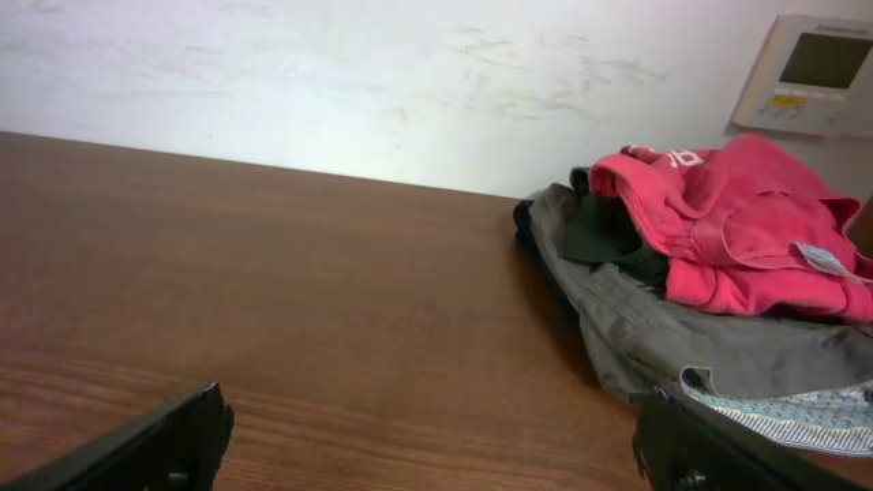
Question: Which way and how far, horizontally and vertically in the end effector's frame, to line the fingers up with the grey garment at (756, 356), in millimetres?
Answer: right: 228 millimetres; down: 130 millimetres

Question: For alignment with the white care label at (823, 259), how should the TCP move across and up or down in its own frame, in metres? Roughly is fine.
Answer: right: 0.28 metres; down: 0.07 metres

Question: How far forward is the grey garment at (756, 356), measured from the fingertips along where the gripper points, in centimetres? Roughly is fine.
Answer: roughly 18 centimetres

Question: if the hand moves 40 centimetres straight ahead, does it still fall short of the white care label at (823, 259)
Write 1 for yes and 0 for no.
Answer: 0

